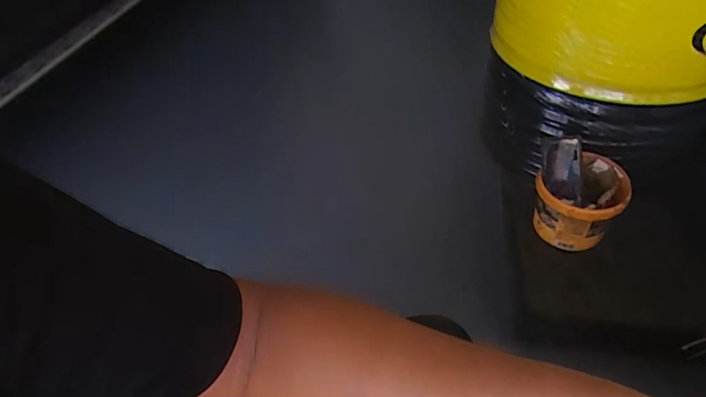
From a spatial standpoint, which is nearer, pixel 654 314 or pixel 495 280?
pixel 654 314

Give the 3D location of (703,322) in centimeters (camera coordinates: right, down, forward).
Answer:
(70.0, 24.8, 83.1)

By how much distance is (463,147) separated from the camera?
3.986 feet

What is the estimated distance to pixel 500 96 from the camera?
3.387 ft

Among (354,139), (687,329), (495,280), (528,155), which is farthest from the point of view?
(495,280)

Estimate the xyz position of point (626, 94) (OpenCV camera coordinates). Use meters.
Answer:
(0.580, -0.221, 0.896)

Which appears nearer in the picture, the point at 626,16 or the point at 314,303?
the point at 314,303

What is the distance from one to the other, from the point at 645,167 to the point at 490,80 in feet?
1.326

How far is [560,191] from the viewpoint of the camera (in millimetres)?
878

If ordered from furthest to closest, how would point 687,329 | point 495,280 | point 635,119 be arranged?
point 495,280 → point 635,119 → point 687,329

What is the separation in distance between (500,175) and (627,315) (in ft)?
1.549

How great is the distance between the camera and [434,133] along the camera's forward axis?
1.294 m

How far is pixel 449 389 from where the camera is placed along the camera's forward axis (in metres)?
0.213

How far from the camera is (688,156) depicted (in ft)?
2.988

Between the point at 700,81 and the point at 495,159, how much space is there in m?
0.468

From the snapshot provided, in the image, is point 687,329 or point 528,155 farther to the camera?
point 528,155

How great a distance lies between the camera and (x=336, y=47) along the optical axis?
0.932ft

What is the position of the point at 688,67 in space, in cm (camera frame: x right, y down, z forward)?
(65.1, -25.5, 81.8)

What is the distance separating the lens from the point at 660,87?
2.851ft

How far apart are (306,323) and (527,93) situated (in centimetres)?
92.1

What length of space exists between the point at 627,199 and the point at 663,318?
0.259 metres

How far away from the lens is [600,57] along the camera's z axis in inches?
33.67

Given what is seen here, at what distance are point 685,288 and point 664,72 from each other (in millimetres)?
443
